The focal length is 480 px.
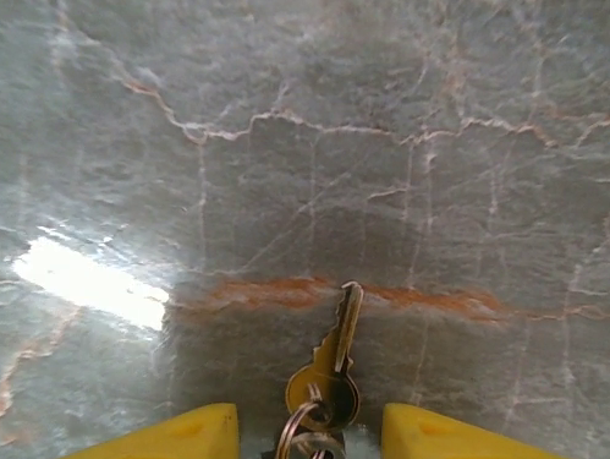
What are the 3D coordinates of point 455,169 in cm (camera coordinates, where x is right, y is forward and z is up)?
(2.5, 8.1, 1.0)

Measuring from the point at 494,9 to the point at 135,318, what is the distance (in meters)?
0.082

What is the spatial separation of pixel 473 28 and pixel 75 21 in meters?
0.064

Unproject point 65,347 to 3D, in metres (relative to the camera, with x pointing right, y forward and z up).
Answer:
(-0.046, 0.092, -0.023)

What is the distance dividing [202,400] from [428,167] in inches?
2.42

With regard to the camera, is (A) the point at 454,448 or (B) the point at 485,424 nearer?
(A) the point at 454,448

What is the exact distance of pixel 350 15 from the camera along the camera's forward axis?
7.6cm

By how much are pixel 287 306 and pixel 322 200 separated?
0.021 m

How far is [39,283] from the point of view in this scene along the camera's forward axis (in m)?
0.089

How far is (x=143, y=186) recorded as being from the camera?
0.084 m

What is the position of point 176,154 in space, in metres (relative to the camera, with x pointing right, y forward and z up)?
(-0.022, 0.083, 0.013)

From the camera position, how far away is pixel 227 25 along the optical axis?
0.078m

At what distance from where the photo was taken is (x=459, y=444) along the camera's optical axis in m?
0.072

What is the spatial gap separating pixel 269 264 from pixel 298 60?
0.035 meters

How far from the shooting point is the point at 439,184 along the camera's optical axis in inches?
3.21

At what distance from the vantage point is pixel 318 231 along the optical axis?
0.277 feet

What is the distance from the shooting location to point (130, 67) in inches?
3.14

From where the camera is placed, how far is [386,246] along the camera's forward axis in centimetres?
8.4

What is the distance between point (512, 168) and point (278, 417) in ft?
0.209
